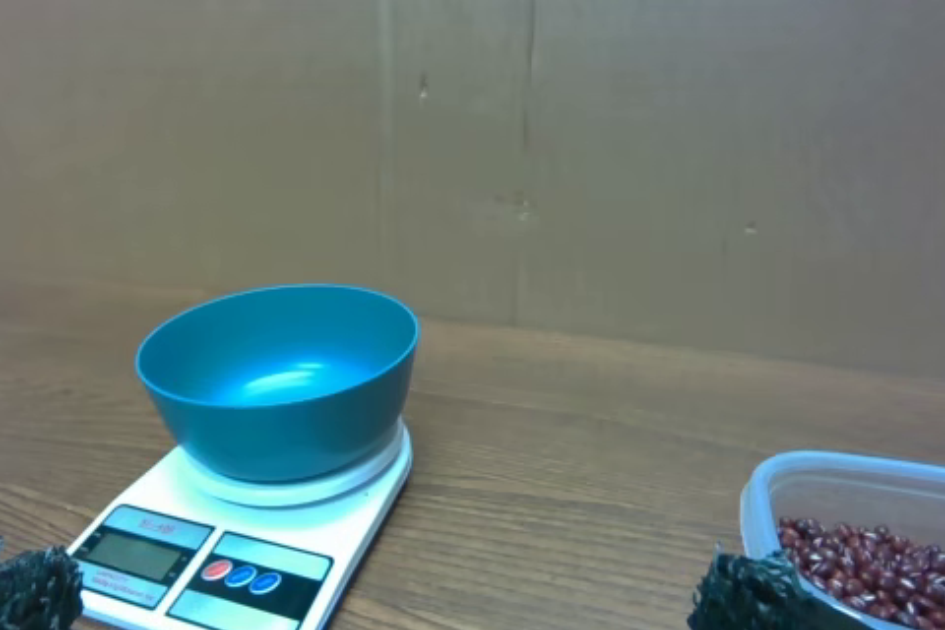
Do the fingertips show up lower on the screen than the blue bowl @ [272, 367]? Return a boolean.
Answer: True.
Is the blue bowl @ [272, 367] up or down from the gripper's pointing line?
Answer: Down.
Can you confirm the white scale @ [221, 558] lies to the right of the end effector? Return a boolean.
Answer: False
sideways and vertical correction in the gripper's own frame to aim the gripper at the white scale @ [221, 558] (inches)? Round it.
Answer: Left: 4 in and down: 7 in.
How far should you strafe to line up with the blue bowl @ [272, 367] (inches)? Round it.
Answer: Left: 4 in.
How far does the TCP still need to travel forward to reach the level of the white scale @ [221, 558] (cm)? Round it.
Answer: ~19 cm.
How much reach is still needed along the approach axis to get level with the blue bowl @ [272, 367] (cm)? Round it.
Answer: ~35 cm.
